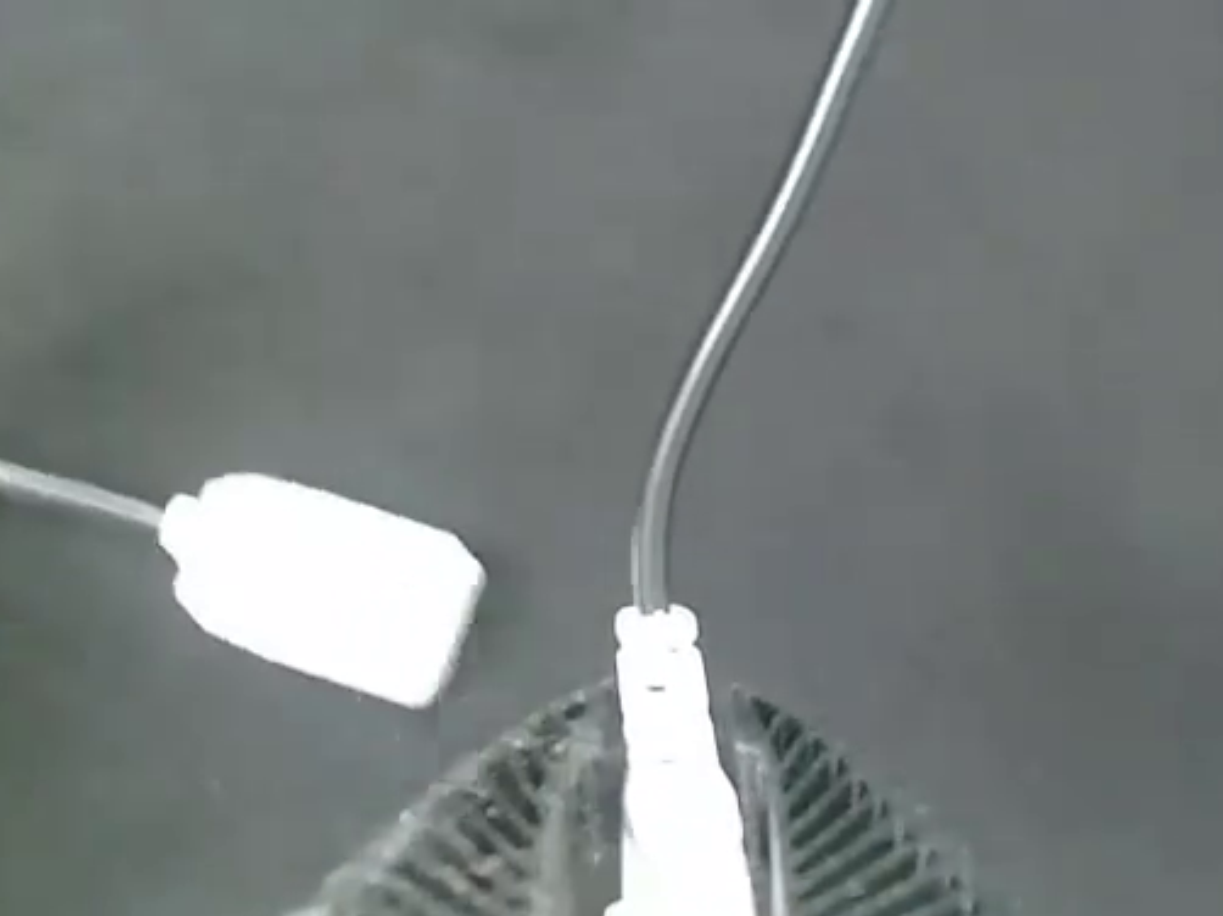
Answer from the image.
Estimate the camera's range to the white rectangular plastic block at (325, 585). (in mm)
Approximately 224mm.
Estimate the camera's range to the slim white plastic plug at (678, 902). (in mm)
Approximately 117mm.
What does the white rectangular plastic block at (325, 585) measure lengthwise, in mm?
Estimated 63mm.
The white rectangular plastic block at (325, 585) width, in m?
Maybe 0.037m.
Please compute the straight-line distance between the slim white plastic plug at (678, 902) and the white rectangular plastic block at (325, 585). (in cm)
~13.5cm
